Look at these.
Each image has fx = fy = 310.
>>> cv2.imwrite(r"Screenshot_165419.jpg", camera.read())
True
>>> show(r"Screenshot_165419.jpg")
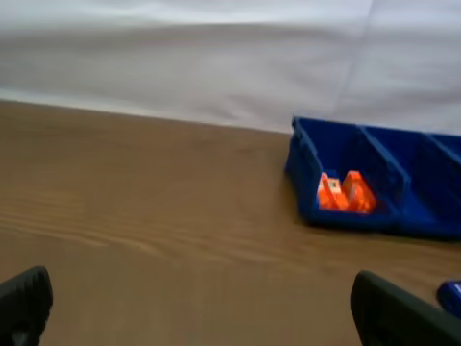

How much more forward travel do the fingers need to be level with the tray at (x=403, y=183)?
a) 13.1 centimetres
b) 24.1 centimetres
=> b
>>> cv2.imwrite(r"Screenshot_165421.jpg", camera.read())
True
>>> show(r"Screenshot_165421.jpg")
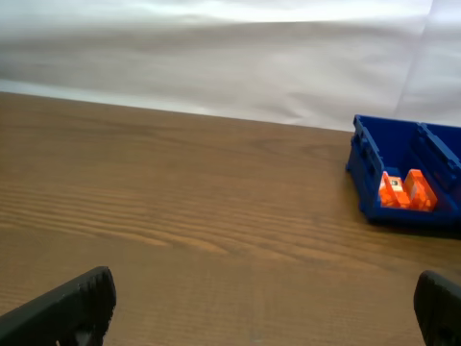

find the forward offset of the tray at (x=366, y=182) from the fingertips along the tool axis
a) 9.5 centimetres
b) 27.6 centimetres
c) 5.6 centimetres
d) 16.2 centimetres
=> b
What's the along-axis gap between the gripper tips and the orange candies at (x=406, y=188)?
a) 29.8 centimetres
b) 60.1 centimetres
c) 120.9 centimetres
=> a
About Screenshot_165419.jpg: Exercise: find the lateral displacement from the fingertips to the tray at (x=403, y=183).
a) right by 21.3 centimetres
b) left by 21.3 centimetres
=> a
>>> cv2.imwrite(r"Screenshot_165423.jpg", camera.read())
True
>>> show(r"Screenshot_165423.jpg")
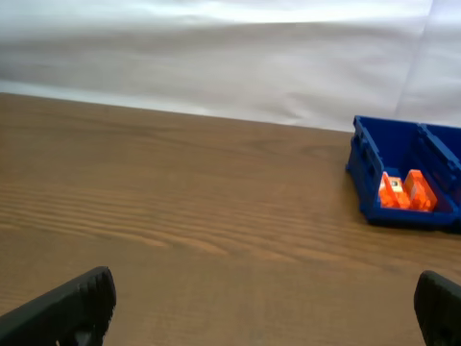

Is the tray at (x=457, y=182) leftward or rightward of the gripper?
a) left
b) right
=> b
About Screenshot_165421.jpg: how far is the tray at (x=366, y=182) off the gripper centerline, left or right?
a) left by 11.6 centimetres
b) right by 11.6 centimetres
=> b
